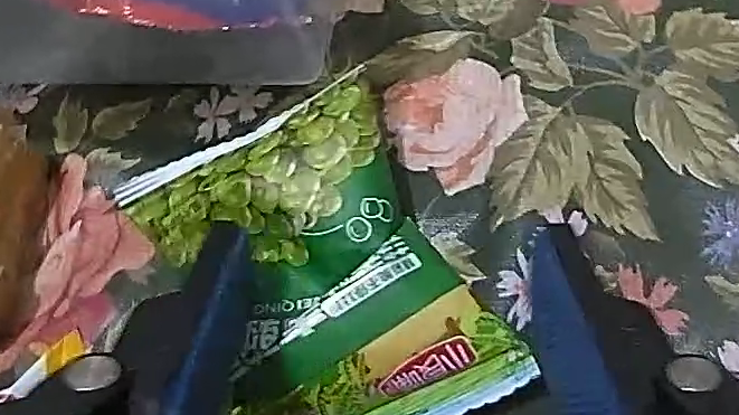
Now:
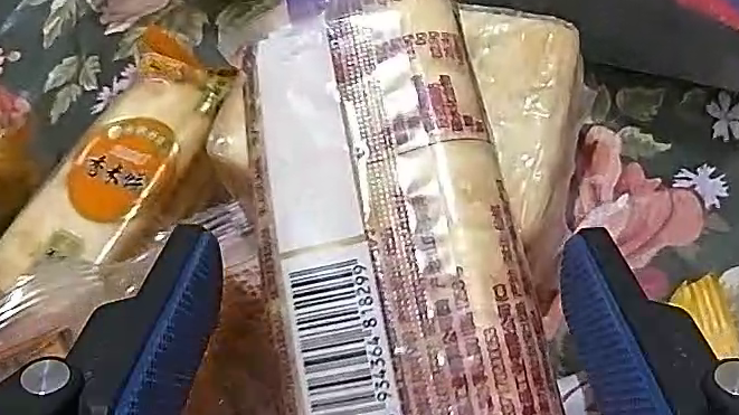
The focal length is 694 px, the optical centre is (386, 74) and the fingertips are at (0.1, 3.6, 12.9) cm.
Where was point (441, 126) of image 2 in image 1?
out of view
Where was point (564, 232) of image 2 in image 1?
[7, 268]
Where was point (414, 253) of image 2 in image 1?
out of view
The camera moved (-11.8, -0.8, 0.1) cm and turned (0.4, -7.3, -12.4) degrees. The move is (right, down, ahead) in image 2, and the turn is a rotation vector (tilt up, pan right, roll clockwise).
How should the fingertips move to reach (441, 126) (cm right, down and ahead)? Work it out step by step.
Match in image 1: out of view, so can't triangulate
Estimated depth ≈ 11.6 cm
Right of the camera = (x − centre x) × depth / focal length = (441 − 386) × 11.6 / 694 = 0.9 cm
Down from the camera = (y − centre y) × depth / focal length = (126 − 74) × 11.6 / 694 = 0.9 cm
From the fingertips = (right, down, depth) − fingertips = (0.9, 0.9, 11.6) − (0.1, 3.6, 12.9) = (0.8, -2.7, -1.3) cm
Would closing now pinch that exact spot? no
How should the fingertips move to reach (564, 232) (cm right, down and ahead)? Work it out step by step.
Match in image 1: (7, 268)
Lens distortion: too large to triangulate
Estimated depth ≈ 14.4 cm
Right of the camera ≈ 3.8 cm
Down from the camera ≈ 3.4 cm
From the fingertips = (right, down, depth) − fingertips = (3.8, 3.4, 14.4) − (0.1, 3.6, 12.9) = (3.7, -0.2, 1.5) cm
Would closing now pinch that exact spot? maybe
